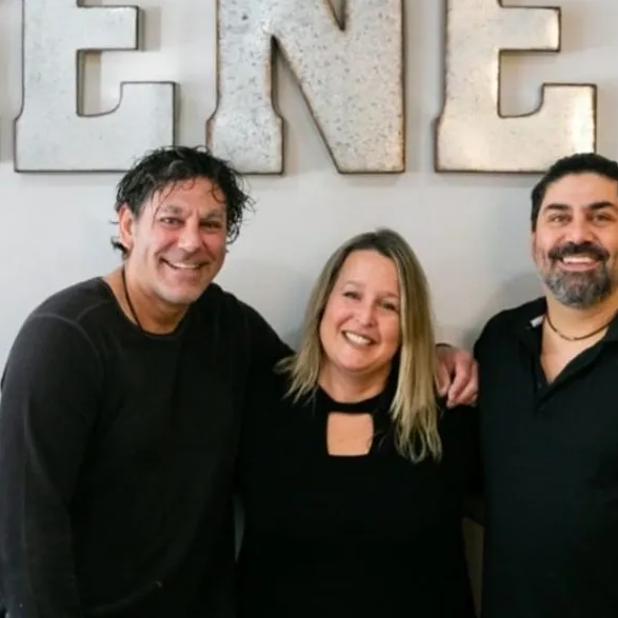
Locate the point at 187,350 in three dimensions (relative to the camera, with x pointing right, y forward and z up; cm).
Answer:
(-21, 181, -7)

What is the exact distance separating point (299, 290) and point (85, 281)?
449 millimetres

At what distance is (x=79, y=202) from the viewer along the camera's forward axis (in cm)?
213

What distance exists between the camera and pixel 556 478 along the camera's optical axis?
1.69 metres

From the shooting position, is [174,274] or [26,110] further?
[26,110]

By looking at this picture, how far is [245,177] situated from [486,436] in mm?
721

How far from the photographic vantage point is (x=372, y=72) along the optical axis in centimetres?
206

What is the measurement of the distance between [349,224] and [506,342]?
0.43 m

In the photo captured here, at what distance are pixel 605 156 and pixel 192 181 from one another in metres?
0.87

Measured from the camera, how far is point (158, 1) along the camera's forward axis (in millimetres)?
2110

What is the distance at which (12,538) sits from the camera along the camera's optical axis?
1.62m

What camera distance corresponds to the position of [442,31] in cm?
207

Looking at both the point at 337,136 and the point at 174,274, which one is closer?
the point at 174,274

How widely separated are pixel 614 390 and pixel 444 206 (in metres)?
0.58

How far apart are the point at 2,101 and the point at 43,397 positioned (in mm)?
791

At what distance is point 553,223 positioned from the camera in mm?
1789

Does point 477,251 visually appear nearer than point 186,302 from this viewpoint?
No

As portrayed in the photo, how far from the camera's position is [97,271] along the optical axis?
84.7 inches

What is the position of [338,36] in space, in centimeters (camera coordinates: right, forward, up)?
(6, 205, 54)

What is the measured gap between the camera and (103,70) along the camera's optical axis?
2118 millimetres

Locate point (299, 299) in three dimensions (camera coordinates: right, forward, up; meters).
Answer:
(-0.02, 2.13, 0.02)
